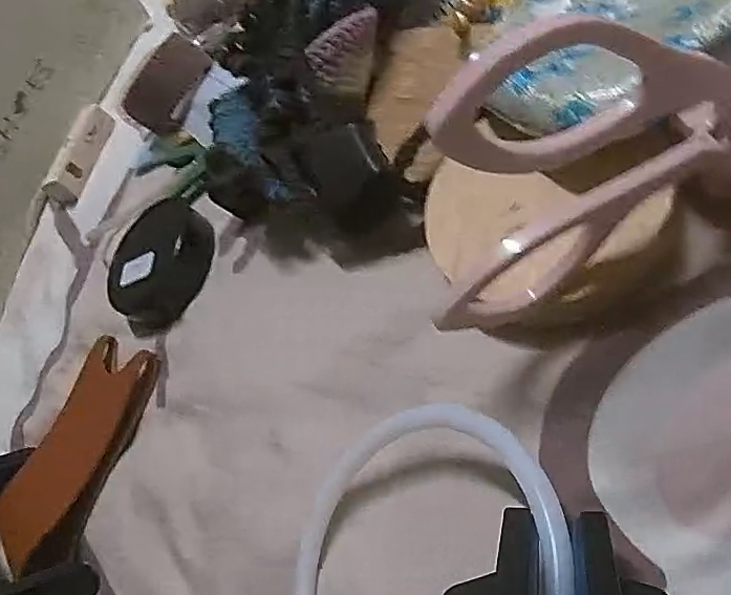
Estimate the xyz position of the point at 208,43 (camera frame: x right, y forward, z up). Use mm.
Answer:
(-87, 309, 128)

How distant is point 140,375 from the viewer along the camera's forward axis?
0.227 metres

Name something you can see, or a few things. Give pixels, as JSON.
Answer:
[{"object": "thin white ring", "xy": [341, 515]}]

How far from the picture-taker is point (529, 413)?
14.4 centimetres

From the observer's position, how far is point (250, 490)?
17.9 cm

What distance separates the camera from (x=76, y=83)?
36.5cm

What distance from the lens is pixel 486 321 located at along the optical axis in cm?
13.7

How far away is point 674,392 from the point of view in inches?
5.00

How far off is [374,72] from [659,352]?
0.432 ft

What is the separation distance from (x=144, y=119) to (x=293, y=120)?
113mm

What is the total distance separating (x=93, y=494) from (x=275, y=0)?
18.2 cm

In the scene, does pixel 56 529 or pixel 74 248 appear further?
pixel 74 248

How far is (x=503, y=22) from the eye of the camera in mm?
175

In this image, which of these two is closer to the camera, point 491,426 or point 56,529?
point 491,426

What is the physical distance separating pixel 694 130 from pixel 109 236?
0.253 meters

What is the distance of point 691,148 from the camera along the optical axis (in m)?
0.119

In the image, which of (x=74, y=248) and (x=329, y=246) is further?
(x=74, y=248)

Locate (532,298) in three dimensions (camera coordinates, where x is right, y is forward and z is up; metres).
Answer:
(0.036, 0.138, 0.000)
